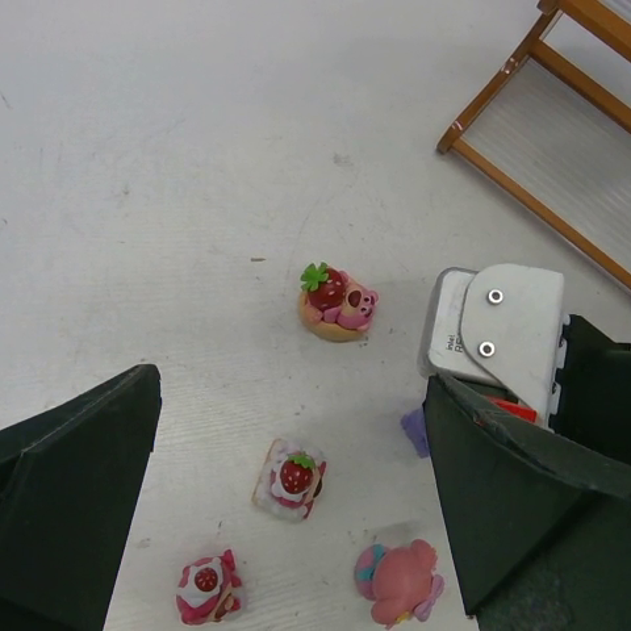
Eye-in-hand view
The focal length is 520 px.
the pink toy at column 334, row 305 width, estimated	59 mm
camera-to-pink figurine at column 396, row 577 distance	331 mm
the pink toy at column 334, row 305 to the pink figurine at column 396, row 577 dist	191 mm
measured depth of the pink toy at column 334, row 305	391 mm
